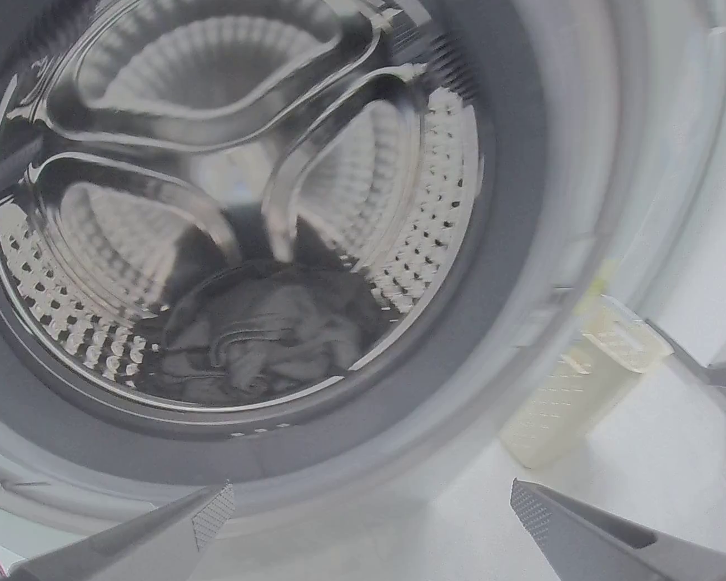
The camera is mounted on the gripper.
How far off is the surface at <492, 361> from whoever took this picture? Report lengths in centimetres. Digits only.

18.9

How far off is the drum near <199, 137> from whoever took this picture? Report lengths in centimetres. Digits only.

27.1

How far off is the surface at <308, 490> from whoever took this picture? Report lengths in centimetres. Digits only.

19.5

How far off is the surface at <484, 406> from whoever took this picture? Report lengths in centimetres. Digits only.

23.4

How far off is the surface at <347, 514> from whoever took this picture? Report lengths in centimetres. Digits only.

26.4

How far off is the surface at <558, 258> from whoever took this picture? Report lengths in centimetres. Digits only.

15.7

